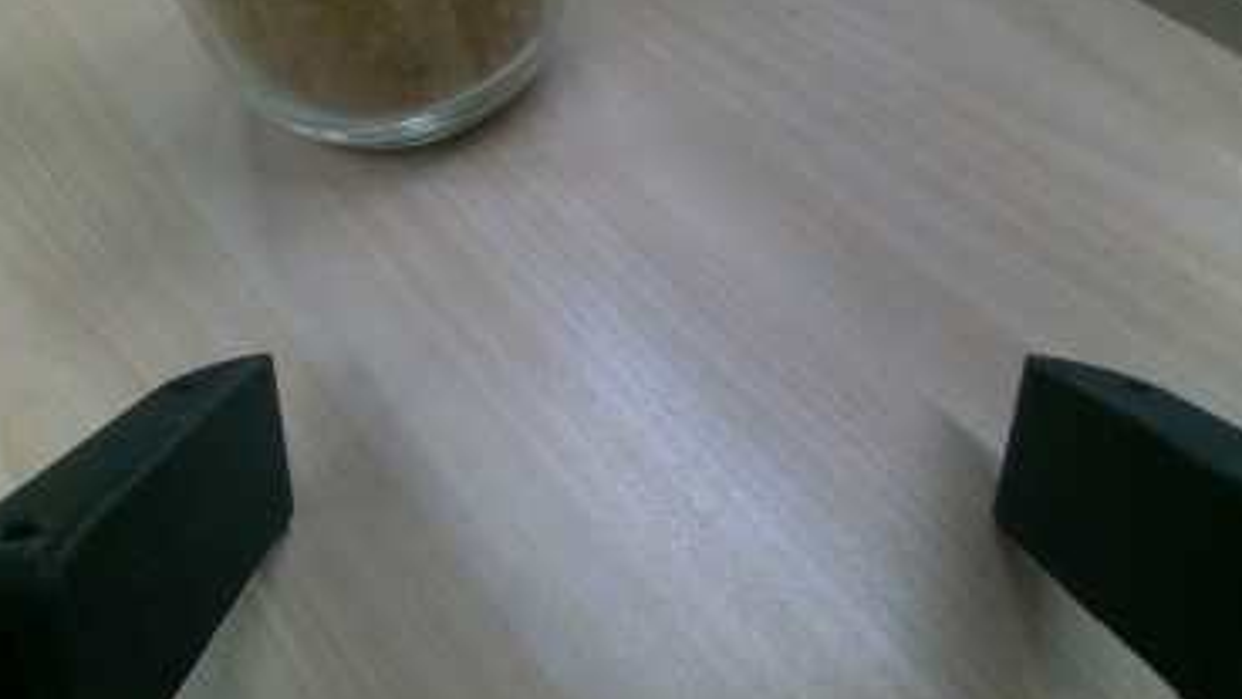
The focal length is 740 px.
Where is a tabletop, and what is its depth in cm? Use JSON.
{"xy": [740, 369], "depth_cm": 14.6}
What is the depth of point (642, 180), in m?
0.169
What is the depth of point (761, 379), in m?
0.145
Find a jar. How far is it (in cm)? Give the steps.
Location: (369, 32)
Edges: (200, 38), (551, 38)
Apparent size = 551 - 200 = 351 px
Actual size ≈ 7.5 cm
Depth = focal length * actual size / apparent size = 740 * 7.5 / 351 = 15.8 cm
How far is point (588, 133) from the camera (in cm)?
17.6
